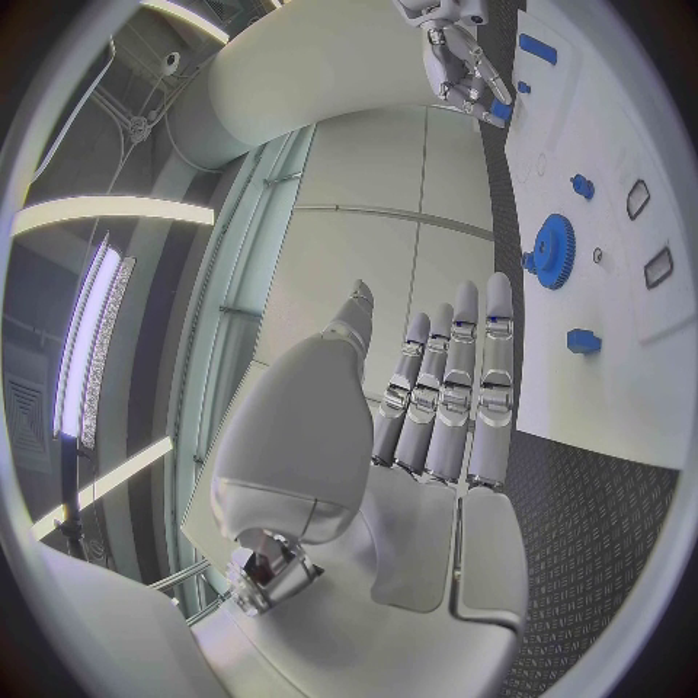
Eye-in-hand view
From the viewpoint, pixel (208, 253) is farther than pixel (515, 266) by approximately 4.5 feet.
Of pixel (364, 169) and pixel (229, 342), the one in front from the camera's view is pixel (364, 169).
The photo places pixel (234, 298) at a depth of 6.5 feet.
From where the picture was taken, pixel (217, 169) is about 5.6 feet away.
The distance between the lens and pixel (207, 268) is 5.6 feet.
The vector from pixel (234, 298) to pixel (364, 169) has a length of 5.7 feet.
